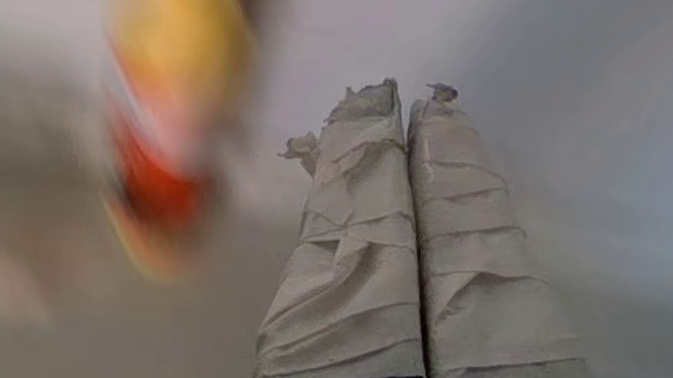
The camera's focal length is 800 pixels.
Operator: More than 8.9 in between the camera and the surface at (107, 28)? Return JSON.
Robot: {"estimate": true}
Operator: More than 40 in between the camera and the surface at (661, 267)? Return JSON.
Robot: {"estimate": false}
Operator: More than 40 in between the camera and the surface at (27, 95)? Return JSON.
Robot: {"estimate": false}
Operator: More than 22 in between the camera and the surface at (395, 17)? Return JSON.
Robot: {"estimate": false}
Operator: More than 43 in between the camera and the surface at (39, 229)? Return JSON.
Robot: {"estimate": false}
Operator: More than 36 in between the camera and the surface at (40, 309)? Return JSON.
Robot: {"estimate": false}
